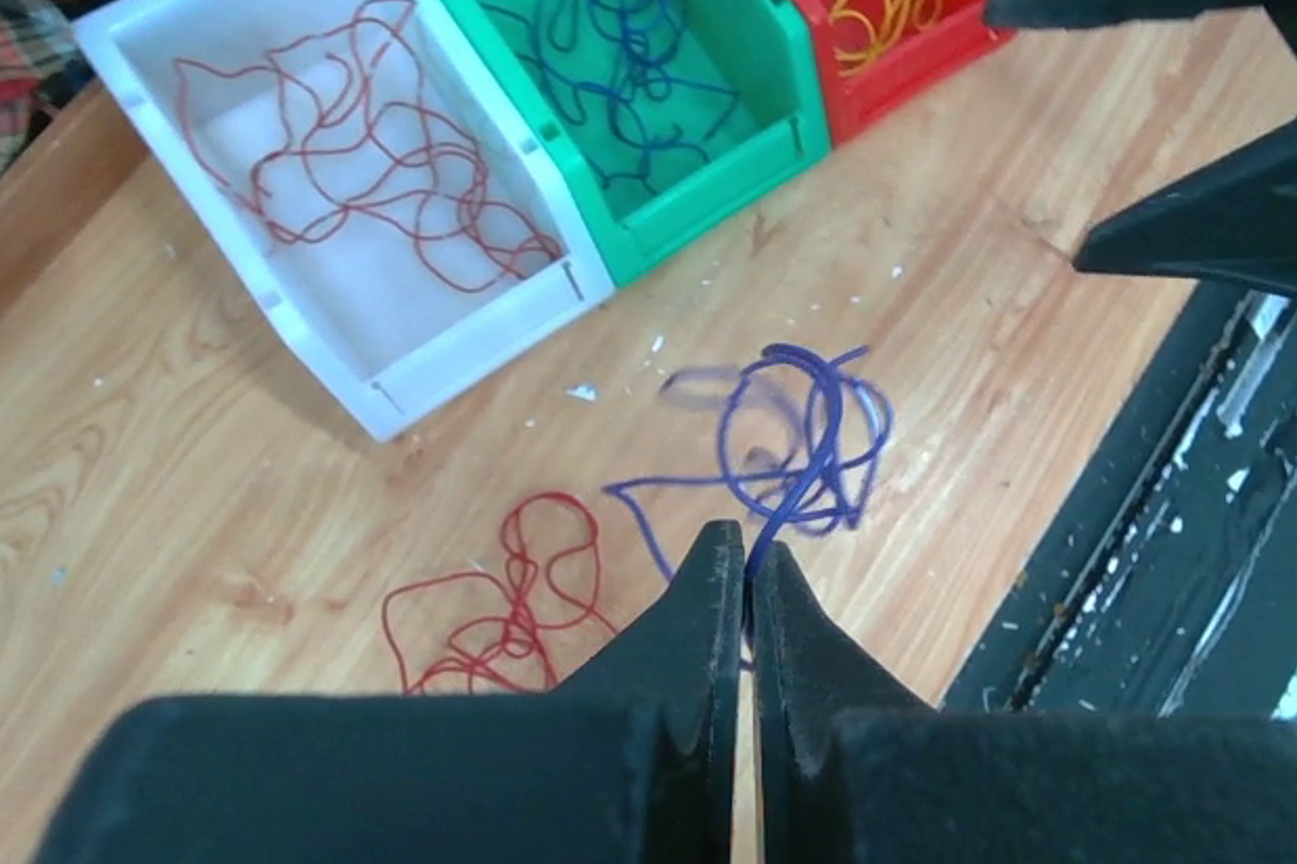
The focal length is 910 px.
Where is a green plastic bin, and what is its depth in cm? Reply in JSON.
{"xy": [745, 51], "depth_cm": 41.1}
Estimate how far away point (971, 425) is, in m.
0.455
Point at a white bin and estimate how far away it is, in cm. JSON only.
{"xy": [400, 339], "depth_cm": 40.8}
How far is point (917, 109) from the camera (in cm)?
46.6
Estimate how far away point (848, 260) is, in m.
0.452
